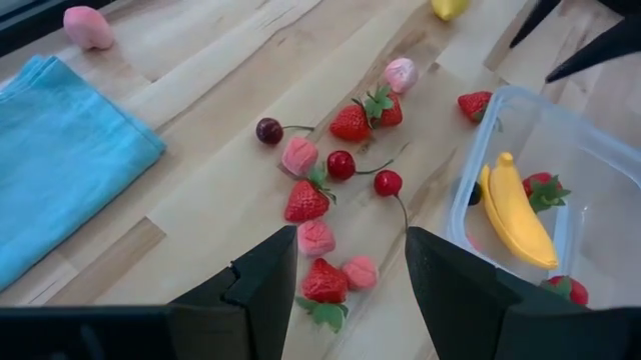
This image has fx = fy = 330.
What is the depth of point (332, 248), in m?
0.24
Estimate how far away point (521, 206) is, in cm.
26.7
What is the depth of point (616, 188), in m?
0.35
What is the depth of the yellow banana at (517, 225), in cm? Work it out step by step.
Actual size ≈ 8.6 cm
Opposite edges: (491, 168), (537, 266)
Size in the image = √((537 − 491)² + (266 − 168)²) = 108 px
Depth = focal length × actual size / size in the image = 330 × 8.6 / 108 = 26.3 cm
